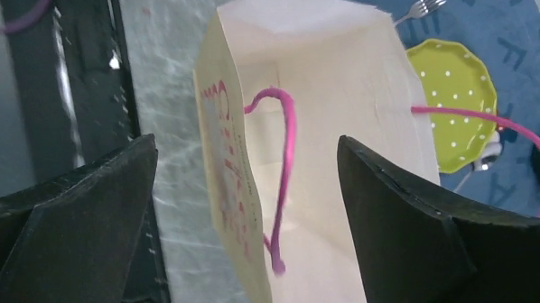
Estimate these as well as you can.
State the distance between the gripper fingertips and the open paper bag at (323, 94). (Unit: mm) 227 millimeters.
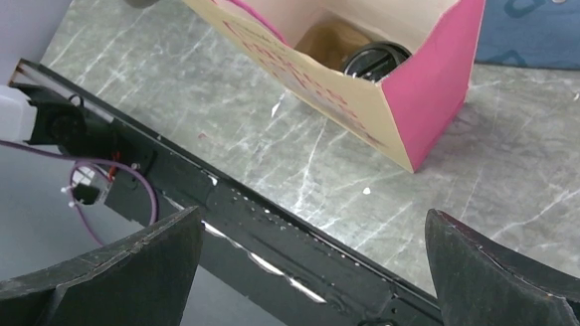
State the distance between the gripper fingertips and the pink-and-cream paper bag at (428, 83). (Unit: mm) 183 millimeters.
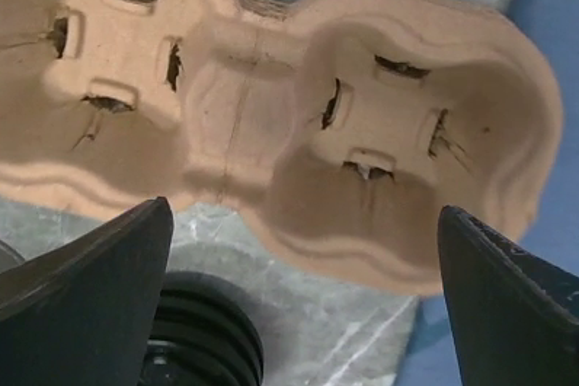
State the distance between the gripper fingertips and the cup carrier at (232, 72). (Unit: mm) 62 millimeters.
